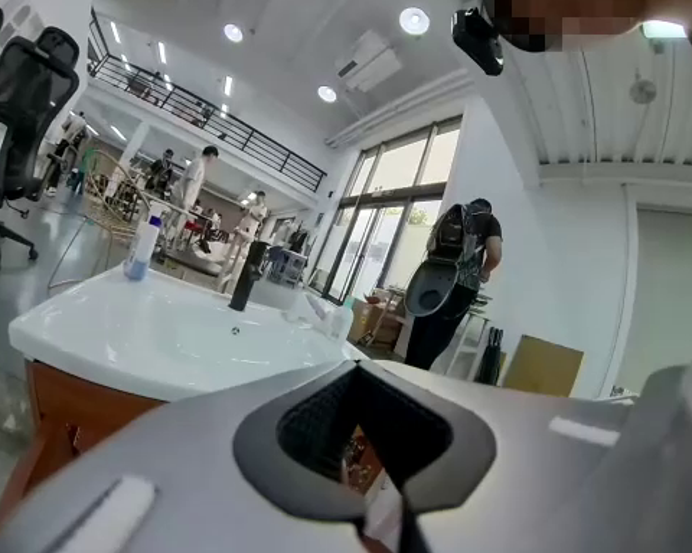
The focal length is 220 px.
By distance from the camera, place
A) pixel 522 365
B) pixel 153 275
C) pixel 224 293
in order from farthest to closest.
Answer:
pixel 522 365, pixel 224 293, pixel 153 275

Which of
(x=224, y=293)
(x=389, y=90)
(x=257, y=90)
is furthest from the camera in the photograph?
(x=257, y=90)

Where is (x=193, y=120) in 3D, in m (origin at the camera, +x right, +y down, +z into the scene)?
(-4.150, -4.069, 4.260)

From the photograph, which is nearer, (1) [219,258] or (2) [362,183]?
(1) [219,258]

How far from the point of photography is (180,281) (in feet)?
1.57

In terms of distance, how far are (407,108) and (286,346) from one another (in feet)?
17.74

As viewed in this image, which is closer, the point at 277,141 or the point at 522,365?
the point at 522,365

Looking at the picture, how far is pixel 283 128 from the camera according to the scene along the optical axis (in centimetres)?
556.5

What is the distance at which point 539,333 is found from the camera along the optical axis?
161.3 cm

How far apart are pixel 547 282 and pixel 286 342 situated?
2390mm

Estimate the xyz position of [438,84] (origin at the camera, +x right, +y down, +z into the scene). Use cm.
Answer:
(177.2, -364.6, 300.1)

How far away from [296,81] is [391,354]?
7070 millimetres

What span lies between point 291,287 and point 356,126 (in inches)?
180.00

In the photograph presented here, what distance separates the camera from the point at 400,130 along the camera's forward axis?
4.50 meters

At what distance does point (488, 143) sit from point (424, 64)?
8.208 feet

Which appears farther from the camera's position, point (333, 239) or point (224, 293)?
point (333, 239)

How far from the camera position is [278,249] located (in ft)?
16.71

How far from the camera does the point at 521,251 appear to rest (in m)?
1.92

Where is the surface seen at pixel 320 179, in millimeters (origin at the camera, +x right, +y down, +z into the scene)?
(-827, -3101, 6482)

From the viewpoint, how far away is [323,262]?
18.307ft

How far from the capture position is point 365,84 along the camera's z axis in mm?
3970

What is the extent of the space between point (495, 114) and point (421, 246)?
2.26 m

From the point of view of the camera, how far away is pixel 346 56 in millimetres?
3463
